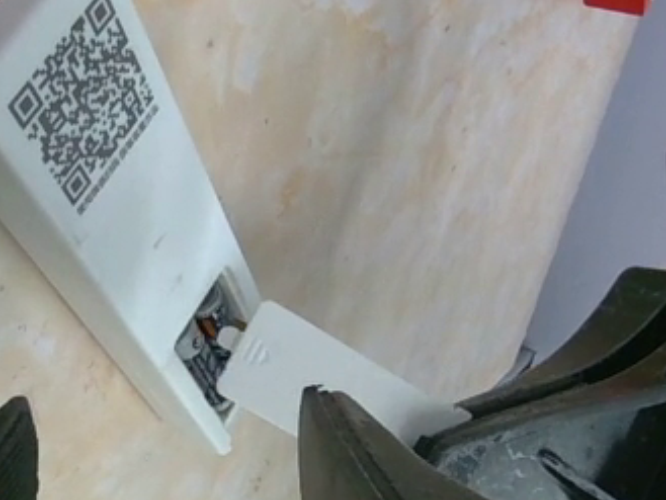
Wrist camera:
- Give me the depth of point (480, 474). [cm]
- 21.2 cm
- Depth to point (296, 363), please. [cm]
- 20.5 cm
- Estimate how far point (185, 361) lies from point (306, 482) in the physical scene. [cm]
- 6.8 cm
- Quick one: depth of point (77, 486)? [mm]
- 213 mm
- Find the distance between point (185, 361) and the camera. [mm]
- 200 mm
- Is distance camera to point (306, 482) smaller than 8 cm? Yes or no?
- no
